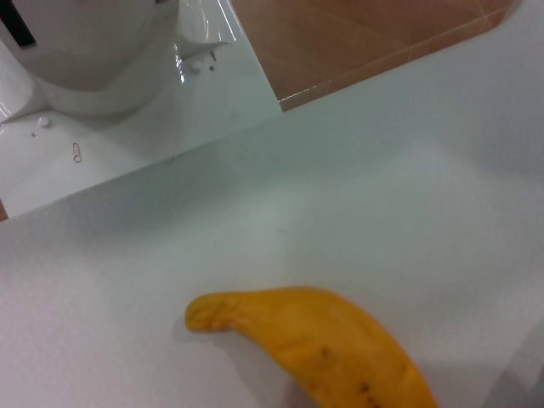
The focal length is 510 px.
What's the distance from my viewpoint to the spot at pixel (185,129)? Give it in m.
Approximately 0.684 m.
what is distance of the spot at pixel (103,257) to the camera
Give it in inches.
The depth is 8.2 in.
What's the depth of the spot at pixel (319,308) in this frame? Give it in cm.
I'd say 20.1 cm.
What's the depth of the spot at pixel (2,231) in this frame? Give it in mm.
204 mm or so.
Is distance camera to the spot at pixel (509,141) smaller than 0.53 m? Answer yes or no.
yes
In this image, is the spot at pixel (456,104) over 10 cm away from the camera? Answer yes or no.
yes
